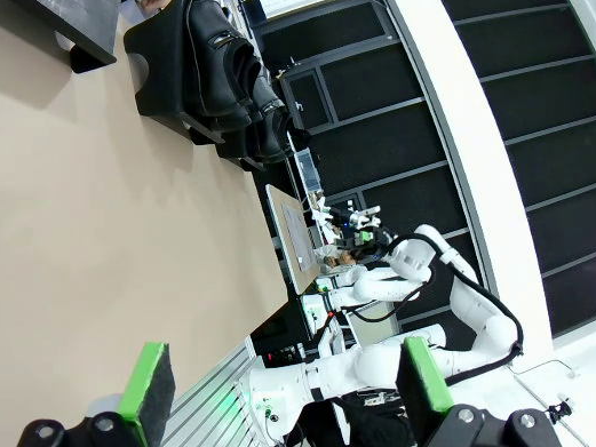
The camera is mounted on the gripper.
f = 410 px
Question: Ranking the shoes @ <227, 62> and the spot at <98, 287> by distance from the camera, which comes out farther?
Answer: shoes @ <227, 62>

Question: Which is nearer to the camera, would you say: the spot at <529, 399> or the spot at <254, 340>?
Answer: spot at <254, 340>

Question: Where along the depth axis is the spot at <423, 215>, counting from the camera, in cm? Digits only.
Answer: 459

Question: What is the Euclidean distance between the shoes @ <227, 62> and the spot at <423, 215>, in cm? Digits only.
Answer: 427

